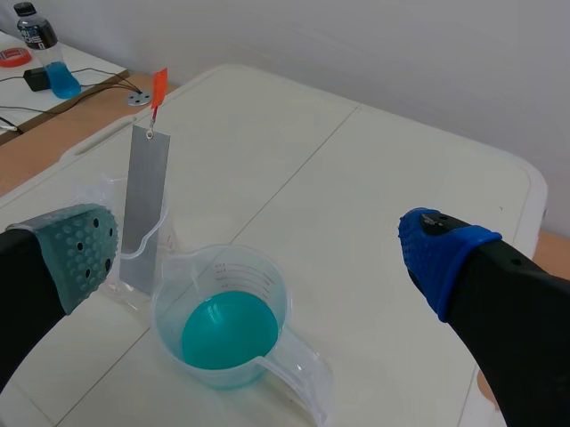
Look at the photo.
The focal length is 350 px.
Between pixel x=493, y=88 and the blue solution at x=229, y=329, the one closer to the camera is the blue solution at x=229, y=329.
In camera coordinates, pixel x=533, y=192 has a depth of 43 centimeters.
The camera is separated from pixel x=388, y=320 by 33 centimeters.
